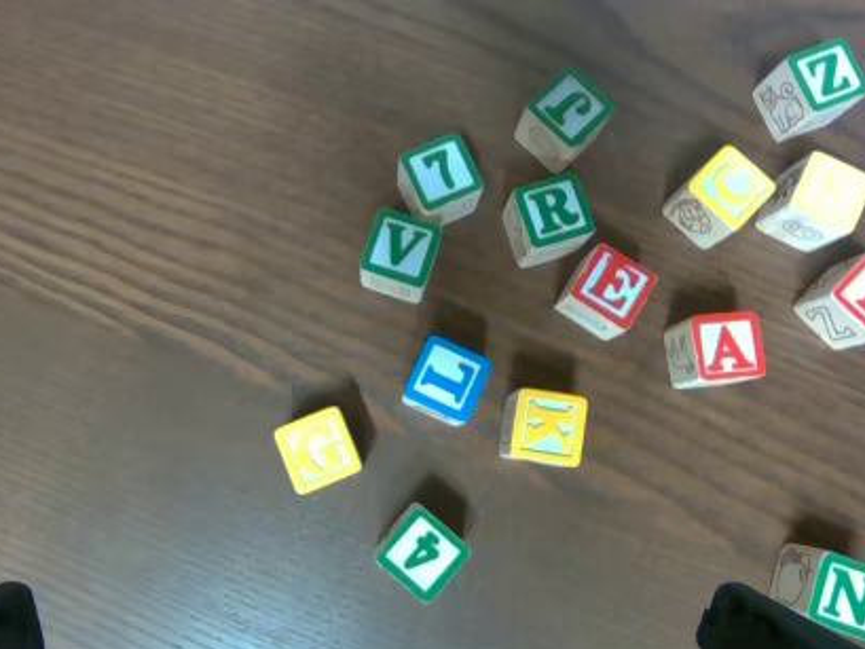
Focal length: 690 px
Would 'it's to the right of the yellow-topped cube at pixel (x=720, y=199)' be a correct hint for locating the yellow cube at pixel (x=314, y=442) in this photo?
no
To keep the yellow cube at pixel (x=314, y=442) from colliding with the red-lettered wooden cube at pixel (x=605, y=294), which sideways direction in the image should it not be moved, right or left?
right
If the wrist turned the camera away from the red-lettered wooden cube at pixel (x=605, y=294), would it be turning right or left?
left
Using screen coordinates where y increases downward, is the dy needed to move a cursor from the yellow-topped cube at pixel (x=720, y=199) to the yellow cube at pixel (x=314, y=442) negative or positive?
positive
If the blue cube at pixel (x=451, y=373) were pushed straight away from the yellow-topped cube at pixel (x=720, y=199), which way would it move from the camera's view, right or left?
left
